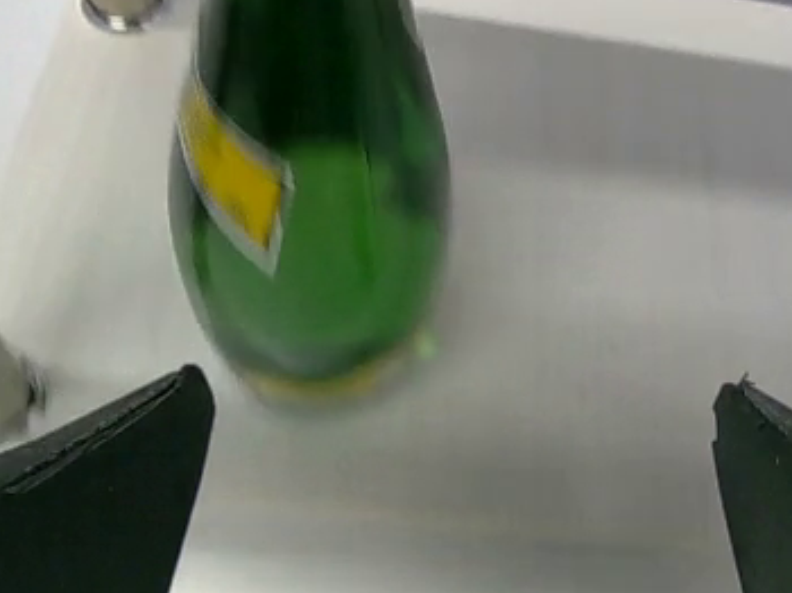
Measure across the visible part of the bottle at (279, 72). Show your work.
Physical span ≈ 4.5 cm
Opposite edges: (193, 72), (428, 72)
Span in the image = 428 - 193 = 235 px
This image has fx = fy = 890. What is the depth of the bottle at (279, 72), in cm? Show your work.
Depth = focal length · physical span / span in the image = 890 · 4.5 / 235 = 17.0 cm
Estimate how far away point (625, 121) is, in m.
0.34
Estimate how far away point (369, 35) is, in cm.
15.7
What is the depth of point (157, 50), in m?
0.32
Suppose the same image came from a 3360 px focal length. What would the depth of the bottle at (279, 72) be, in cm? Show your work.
Depth = focal length · physical span / span in the image = 3360 · 4.5 / 235 = 64.3 cm
